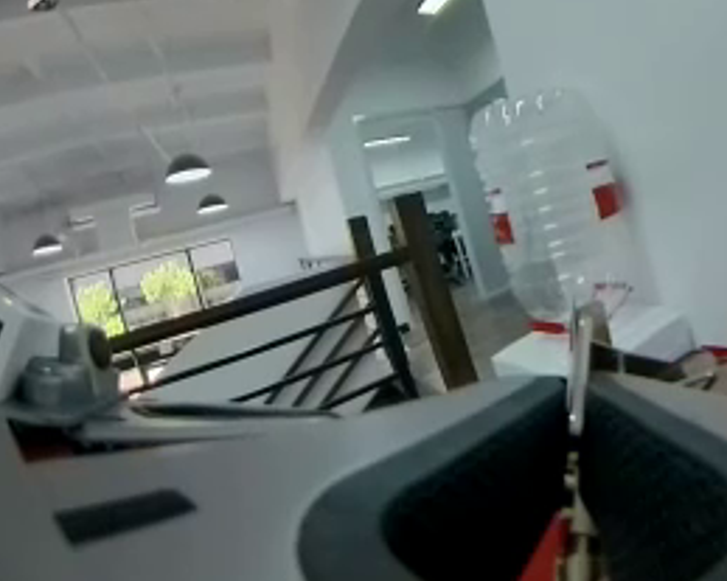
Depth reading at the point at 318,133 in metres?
4.23 meters
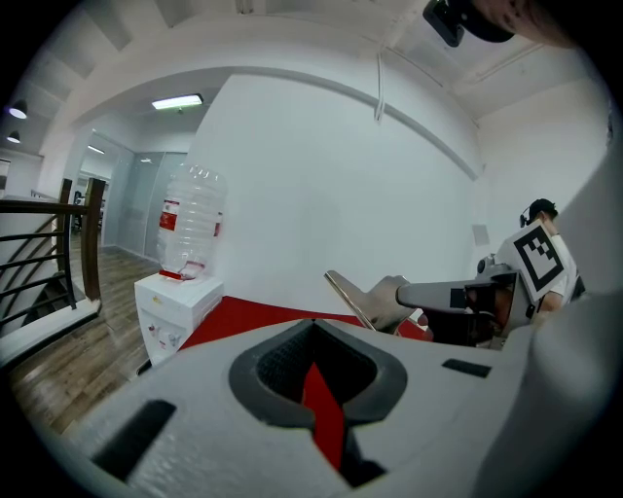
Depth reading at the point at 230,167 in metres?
0.64 meters
